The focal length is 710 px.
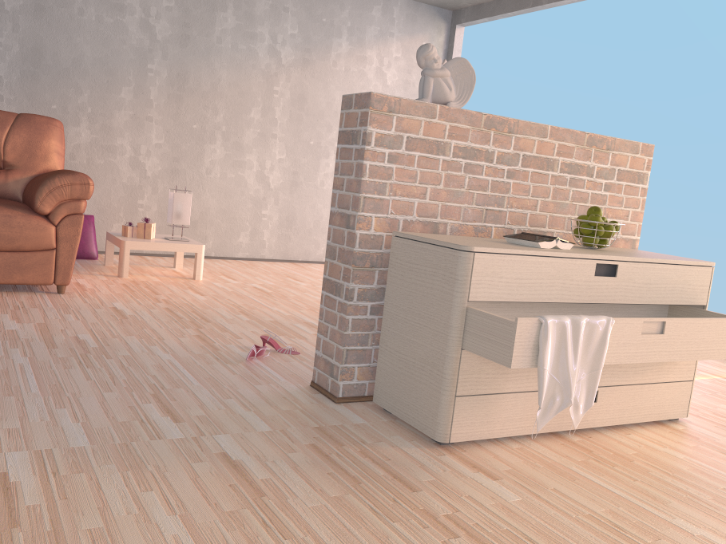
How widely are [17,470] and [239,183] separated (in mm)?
4462

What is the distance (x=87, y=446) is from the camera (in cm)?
184

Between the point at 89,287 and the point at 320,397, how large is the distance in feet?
6.99

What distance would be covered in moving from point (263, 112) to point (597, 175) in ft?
12.0

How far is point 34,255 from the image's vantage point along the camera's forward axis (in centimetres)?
364

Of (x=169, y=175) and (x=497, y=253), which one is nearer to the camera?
(x=497, y=253)

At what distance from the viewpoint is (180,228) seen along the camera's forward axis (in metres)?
5.76

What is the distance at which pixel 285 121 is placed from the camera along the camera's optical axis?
19.9 ft

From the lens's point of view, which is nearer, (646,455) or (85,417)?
(85,417)

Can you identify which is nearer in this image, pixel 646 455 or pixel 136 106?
pixel 646 455

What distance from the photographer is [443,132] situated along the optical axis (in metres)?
2.48

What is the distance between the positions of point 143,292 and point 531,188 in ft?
7.82

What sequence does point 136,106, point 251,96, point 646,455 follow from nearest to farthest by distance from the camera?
point 646,455 < point 136,106 < point 251,96

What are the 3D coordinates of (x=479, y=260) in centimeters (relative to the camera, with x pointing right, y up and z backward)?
(34, 3, -206)

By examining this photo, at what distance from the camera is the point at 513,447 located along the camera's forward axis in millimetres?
2200

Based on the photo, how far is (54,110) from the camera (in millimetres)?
5154

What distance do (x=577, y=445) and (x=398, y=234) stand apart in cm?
89

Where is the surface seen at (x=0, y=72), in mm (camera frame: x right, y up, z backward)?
(-2549, 1406, -4940)

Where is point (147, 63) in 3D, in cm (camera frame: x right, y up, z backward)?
(-166, 161, -542)

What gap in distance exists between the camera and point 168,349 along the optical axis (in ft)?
9.46

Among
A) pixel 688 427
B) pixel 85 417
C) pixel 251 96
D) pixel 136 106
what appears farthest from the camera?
pixel 251 96

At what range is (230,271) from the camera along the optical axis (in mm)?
5302

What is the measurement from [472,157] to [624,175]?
0.80 meters
